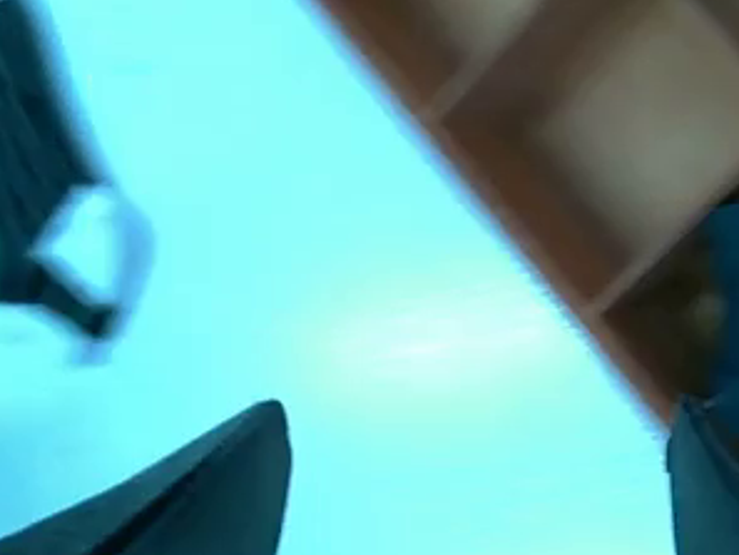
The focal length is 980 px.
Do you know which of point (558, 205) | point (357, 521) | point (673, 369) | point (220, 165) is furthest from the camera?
point (220, 165)

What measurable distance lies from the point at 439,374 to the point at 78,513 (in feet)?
0.90

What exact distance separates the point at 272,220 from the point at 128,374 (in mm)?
107

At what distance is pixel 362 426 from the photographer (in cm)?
39.0

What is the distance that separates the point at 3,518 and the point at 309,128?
0.26 m

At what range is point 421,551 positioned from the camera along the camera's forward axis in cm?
37.5

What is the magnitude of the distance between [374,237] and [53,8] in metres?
0.21

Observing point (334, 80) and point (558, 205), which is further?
point (334, 80)

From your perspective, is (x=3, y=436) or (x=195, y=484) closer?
(x=195, y=484)

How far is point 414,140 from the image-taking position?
0.38m

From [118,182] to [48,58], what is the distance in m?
0.07

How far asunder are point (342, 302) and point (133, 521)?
0.30 m

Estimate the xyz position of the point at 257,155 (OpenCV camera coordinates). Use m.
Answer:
(-0.045, -0.050, 0.417)

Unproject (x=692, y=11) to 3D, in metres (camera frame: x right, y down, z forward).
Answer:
(0.092, -0.076, 0.272)

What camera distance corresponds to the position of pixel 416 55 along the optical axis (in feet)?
1.16

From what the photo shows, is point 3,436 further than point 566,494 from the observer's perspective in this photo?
Yes

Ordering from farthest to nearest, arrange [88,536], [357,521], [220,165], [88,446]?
[88,446] → [220,165] → [357,521] → [88,536]

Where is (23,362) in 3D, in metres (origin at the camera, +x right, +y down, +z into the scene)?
(-0.165, 0.041, 0.498)

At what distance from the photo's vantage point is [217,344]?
43.0 centimetres

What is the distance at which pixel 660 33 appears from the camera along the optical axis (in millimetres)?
320

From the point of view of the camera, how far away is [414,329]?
376 millimetres

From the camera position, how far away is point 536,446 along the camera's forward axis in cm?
34.8

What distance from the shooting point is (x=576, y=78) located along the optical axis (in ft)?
1.10
